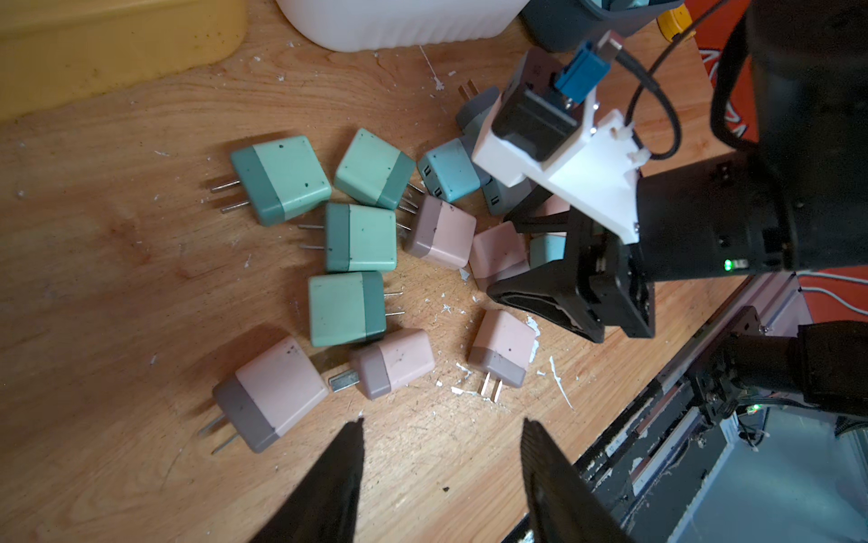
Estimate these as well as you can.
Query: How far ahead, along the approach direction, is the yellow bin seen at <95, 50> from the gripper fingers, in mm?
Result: 107
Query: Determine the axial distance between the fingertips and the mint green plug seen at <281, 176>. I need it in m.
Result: 0.122
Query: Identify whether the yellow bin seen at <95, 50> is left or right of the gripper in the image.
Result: left
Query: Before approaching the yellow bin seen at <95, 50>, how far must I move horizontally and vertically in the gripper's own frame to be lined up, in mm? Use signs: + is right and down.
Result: -161, -107
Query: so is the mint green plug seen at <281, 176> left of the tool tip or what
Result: Yep
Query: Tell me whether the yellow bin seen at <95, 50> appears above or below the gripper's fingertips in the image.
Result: Above
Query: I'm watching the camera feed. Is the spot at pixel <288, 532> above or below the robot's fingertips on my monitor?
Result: Below
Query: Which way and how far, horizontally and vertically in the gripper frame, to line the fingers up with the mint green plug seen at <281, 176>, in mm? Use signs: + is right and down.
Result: -94, -49
